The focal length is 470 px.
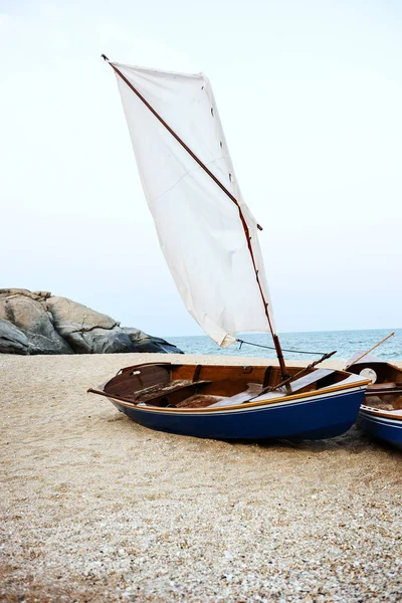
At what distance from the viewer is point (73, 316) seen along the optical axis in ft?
80.7

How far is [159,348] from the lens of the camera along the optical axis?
27.2 m

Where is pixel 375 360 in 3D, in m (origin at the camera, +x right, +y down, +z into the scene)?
(3.14, 1.06, 8.46)

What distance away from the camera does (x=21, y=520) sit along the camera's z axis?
4145mm

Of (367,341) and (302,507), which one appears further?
(367,341)

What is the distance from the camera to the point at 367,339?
64.6 meters

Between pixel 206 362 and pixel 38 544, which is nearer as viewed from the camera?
pixel 38 544

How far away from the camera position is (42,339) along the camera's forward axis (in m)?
22.3

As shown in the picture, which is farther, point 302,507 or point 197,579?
point 302,507

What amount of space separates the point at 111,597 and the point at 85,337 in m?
21.6

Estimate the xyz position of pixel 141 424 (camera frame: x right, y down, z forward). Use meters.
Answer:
(-0.98, 2.02, 7.69)

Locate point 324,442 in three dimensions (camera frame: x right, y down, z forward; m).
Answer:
(1.73, 1.98, 6.59)

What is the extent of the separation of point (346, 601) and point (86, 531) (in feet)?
6.97

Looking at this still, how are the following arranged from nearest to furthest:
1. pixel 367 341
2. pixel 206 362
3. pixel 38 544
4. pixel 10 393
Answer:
pixel 38 544, pixel 10 393, pixel 206 362, pixel 367 341

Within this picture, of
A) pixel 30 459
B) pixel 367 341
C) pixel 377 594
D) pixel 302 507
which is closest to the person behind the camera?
pixel 377 594

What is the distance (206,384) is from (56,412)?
123 inches

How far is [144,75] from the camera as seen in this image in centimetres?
768

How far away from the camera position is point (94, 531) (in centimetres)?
390

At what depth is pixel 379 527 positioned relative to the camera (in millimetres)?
3957

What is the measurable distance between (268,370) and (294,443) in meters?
1.43

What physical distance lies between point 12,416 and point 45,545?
5.77 meters

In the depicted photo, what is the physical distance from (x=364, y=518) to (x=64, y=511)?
271 cm

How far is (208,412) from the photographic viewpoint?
20.4 feet
